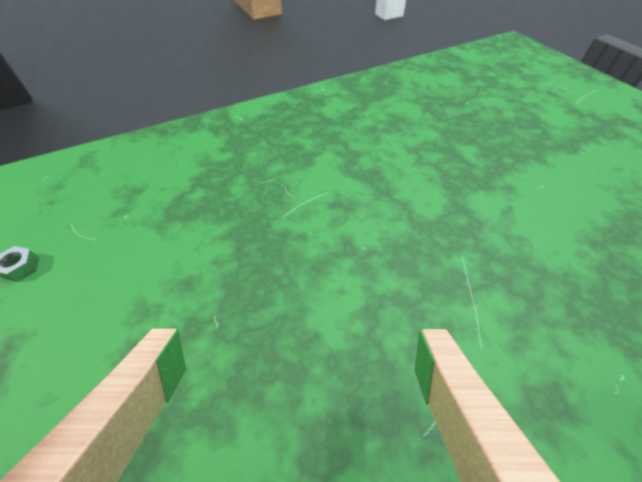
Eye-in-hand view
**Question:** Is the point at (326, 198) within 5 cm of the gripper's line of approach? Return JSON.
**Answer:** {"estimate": true}

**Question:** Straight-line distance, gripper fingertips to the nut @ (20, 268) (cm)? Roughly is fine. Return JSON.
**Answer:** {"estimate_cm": 20}

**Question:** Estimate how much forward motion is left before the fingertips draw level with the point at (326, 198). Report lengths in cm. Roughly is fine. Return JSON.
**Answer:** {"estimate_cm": 16}

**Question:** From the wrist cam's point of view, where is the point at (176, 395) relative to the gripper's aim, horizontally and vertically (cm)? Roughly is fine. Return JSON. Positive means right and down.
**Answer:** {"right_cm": -7, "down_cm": 6}

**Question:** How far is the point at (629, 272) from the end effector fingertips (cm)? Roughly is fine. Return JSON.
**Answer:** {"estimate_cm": 24}

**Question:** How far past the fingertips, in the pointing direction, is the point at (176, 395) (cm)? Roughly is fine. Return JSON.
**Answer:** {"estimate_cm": 3}

